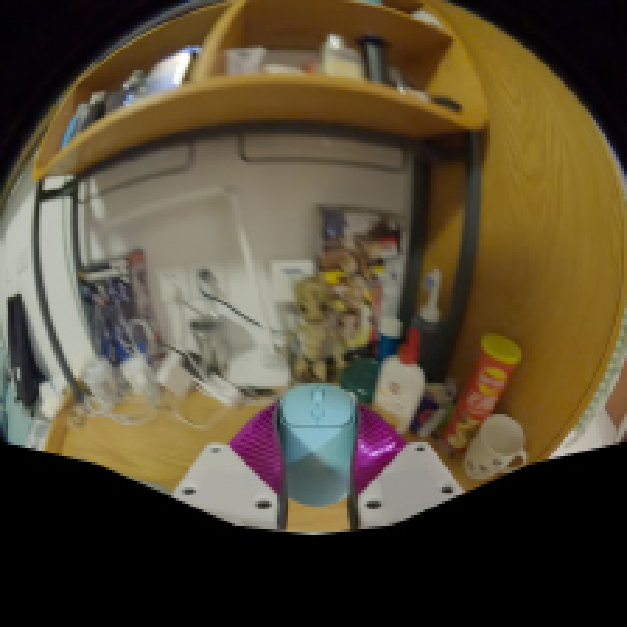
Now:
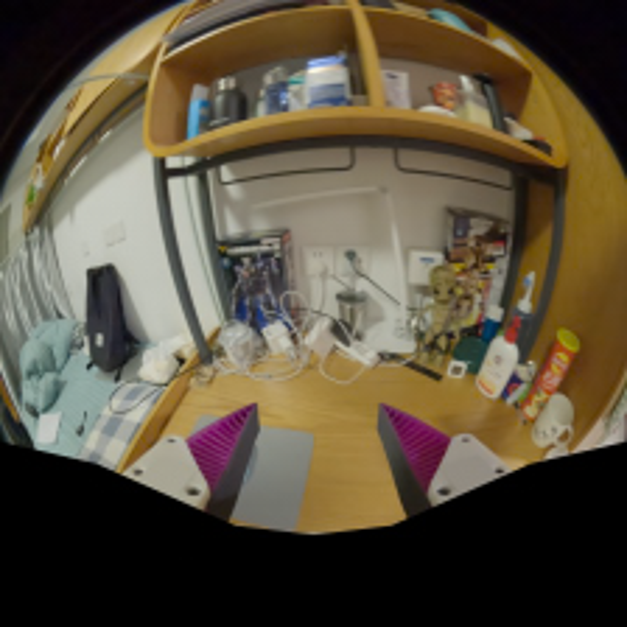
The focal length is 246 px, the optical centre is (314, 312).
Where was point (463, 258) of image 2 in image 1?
[339, 265]
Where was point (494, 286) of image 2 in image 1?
[386, 295]
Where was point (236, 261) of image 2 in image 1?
[92, 289]
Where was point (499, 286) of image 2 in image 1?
[394, 295]
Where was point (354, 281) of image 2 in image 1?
[209, 305]
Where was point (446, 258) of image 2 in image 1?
[318, 267]
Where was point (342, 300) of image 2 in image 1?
[197, 329]
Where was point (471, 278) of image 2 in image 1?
[354, 288]
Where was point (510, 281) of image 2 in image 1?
[410, 287]
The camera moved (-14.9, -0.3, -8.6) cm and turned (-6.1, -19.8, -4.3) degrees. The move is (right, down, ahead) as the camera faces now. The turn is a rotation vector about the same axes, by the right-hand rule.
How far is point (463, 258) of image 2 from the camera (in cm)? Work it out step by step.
In image 1: (339, 265)
Lens distortion: too large to triangulate
Depth by eye ≈ 51.9 cm
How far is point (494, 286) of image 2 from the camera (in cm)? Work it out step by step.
In image 1: (386, 295)
Lens distortion: too large to triangulate
Depth by eye ≈ 53.2 cm
